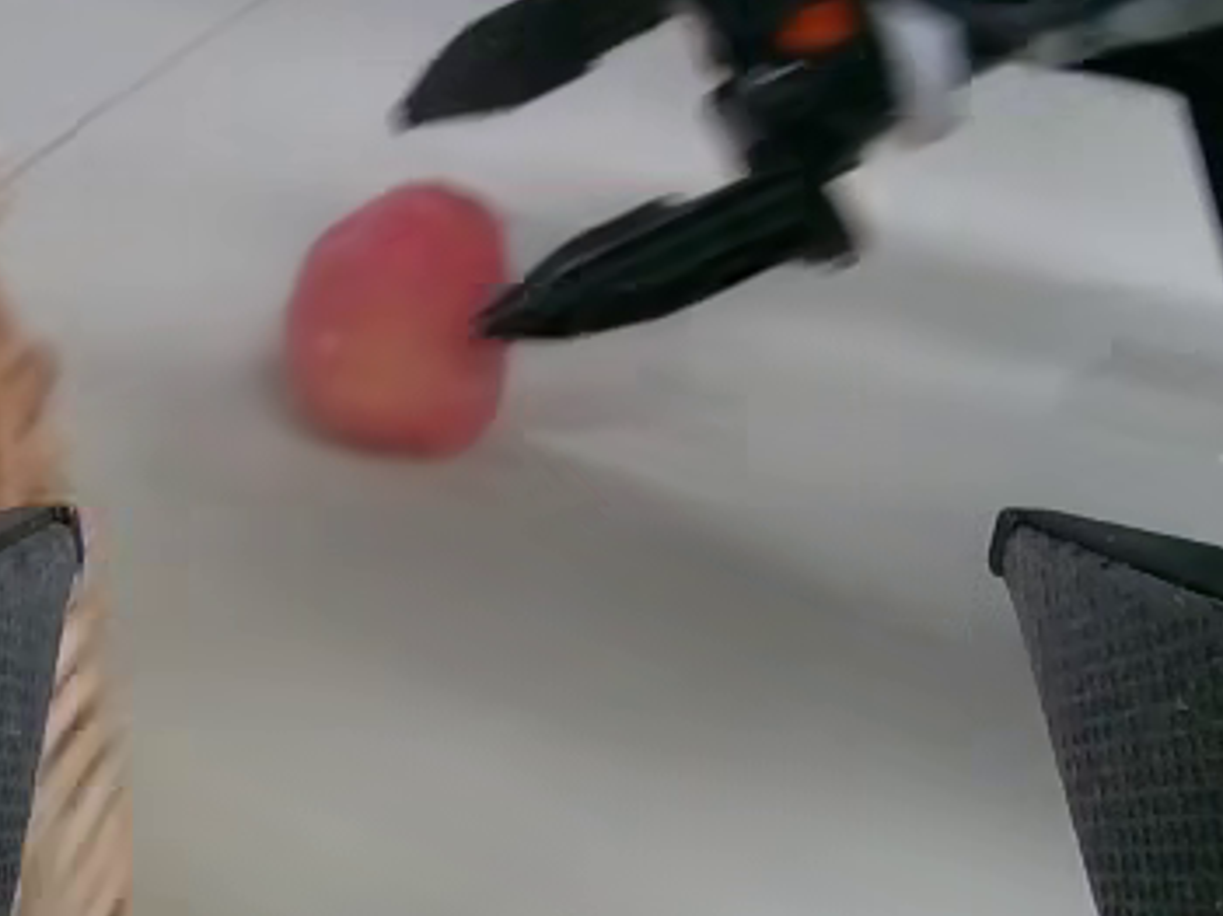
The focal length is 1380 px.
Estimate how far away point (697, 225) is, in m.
0.29
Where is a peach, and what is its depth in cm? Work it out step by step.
Location: (393, 372)
Endpoints: (391, 452), (400, 186)
Apparent span = √((400 - 391)² + (452 - 186)²) = 266 px
Physical span ≈ 6.4 cm
Distance from the camera = focal length · physical span / apparent span = 1380 · 6.4 / 266 = 33.2 cm
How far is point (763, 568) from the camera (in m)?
0.31
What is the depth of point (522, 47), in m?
0.32
